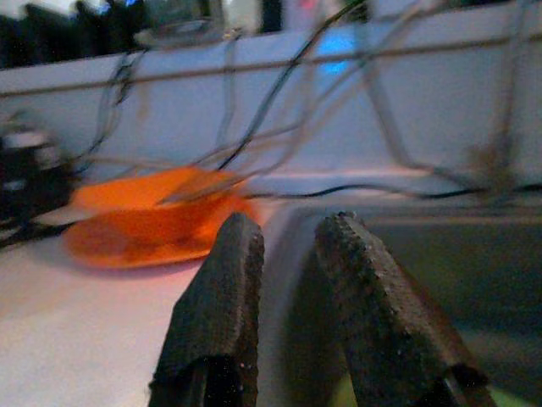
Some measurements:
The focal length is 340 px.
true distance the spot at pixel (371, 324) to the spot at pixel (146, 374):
18cm
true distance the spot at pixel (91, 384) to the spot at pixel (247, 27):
52cm
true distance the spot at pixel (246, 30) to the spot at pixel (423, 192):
37cm
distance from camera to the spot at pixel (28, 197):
53cm
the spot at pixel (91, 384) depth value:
19cm
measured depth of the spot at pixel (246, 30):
54cm
